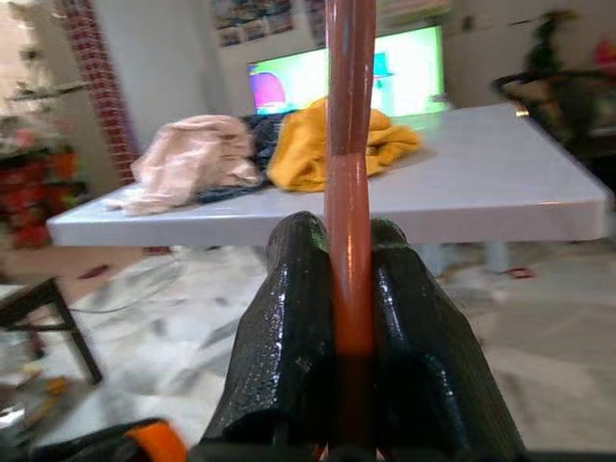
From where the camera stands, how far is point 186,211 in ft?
1.849

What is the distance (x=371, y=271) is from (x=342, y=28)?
46 millimetres

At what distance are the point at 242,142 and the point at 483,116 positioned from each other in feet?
1.761

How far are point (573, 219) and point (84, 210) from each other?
705 mm

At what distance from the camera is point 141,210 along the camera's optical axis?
582 millimetres

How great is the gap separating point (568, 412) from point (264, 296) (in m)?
1.166

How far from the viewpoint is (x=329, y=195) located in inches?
3.06

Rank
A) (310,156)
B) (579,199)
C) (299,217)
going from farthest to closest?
1. (310,156)
2. (579,199)
3. (299,217)

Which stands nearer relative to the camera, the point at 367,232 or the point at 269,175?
the point at 367,232

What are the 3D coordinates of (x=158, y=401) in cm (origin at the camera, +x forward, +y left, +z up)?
(124.2, 47.6, -56.1)

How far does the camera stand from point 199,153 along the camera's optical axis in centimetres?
60.5

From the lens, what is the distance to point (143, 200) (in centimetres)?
58.3

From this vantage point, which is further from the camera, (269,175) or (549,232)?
(269,175)

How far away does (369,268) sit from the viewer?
70mm

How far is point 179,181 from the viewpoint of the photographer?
23.06 inches

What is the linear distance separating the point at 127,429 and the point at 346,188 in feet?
0.699

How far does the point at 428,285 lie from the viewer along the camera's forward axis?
64mm

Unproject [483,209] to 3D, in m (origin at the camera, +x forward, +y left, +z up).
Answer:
(0.398, -0.181, 0.018)

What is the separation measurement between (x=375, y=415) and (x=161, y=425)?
8.01 inches

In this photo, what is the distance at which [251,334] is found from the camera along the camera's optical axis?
5.9 cm

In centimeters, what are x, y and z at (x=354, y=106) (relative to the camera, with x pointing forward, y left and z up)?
(7.7, -0.9, 2.4)

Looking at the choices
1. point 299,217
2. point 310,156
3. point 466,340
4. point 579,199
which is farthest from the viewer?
point 310,156

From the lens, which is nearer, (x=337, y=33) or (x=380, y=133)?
(x=337, y=33)
